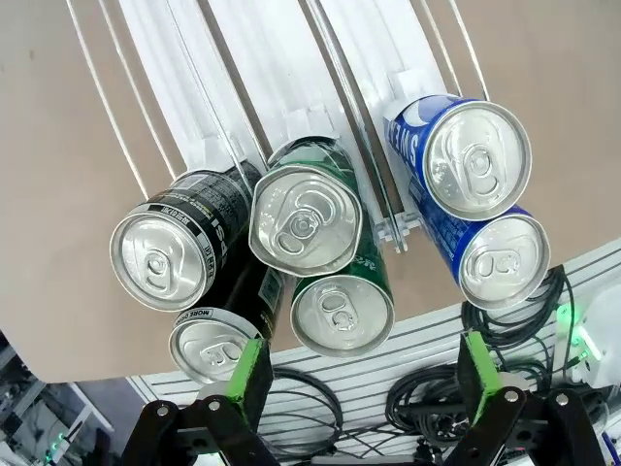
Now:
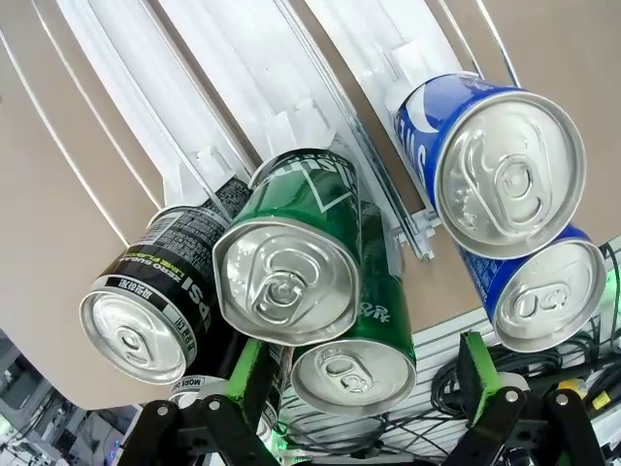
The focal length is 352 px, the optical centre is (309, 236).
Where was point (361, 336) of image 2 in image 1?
[354, 275]
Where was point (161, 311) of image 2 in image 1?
[195, 236]
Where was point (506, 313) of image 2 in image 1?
[468, 270]
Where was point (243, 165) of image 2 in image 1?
[257, 150]
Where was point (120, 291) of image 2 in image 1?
[162, 215]
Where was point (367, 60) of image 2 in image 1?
[373, 81]
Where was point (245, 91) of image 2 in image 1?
[269, 90]
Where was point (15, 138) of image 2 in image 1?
[39, 96]
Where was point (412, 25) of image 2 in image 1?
[414, 58]
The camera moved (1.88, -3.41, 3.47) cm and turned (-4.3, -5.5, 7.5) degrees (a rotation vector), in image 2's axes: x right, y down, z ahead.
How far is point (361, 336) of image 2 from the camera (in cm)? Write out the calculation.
Same point in image 1: (354, 275)
Lens distortion: small
Corrected for the turn = (354, 275) rotated by (4.3, 5.5, -7.5) degrees = (392, 240)
Parallax in y = 240 - 336 = -96 px
Pixels from centre = 240 - 236 = 4 px
Depth = (focal length * move down - pixels from centre * move ahead) / parallax = (352 * (-3.41) - 4 * 3.47) / (-96) = (-1200.32 - 13.88) / (-96) = -1214.2 / (-96) = 12.6 cm
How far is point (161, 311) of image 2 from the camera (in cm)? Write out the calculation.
Same point in image 1: (195, 236)
Lens distortion: too large to triangulate
Depth ~ 12.4 cm
